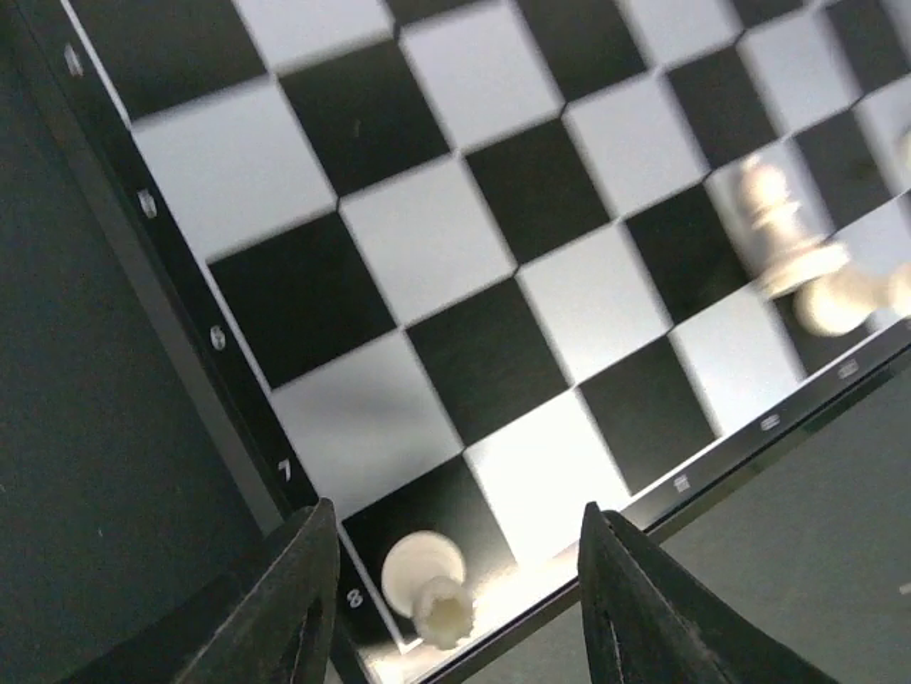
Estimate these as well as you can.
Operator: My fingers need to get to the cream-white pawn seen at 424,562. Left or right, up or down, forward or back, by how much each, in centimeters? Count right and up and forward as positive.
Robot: [-1, -2, 1]
